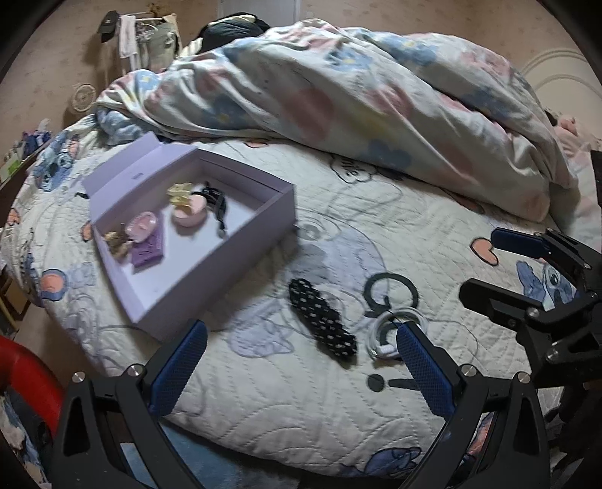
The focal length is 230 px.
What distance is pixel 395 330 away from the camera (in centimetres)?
21.9

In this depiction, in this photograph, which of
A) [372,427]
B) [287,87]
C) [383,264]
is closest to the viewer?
[372,427]

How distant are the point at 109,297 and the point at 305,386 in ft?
0.843

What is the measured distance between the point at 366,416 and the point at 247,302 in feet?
0.536

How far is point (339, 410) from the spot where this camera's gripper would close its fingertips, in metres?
0.108

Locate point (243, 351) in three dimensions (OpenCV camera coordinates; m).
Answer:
(-0.053, 0.092, 0.200)

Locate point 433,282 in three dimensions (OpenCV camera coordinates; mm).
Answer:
(168, 35, 257)

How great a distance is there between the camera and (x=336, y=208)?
0.332 m

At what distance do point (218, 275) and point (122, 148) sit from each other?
0.629 metres

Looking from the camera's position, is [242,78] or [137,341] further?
[242,78]

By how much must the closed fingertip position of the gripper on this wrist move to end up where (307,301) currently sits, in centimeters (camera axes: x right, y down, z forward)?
(0.8, 1.0, 8.9)

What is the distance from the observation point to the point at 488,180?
12.92 inches

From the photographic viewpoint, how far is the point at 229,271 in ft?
0.761

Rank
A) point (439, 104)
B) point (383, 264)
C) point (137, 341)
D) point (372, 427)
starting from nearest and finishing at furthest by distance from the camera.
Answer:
point (372, 427) → point (137, 341) → point (383, 264) → point (439, 104)

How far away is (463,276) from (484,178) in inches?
9.39

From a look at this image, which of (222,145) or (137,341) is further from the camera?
(222,145)

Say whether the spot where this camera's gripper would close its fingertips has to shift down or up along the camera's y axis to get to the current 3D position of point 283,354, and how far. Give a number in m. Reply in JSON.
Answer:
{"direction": "down", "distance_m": 0.058}

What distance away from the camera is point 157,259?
0.264 meters

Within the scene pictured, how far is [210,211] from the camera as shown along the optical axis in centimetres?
31.2

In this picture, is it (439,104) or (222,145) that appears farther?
(222,145)

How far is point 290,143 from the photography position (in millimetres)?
447

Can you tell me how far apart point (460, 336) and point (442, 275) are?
8.5 cm

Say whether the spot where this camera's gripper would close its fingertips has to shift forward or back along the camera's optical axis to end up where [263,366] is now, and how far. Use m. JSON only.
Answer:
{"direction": "forward", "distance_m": 0.060}

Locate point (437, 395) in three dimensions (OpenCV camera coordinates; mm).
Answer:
(51, 52, 62)

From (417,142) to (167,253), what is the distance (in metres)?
0.441

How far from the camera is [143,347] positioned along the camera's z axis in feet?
0.610

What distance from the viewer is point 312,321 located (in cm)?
21.1
